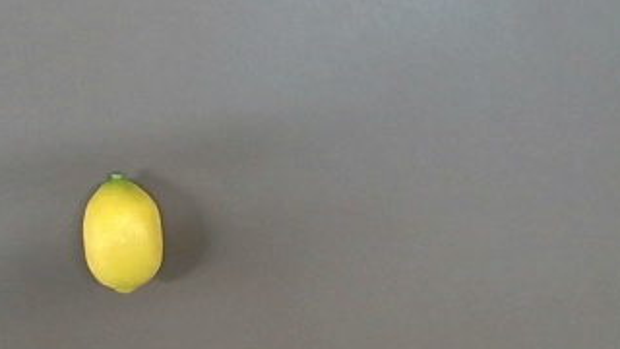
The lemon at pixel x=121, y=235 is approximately 0.063 m in width.
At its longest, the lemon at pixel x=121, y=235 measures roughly 0.091 m.
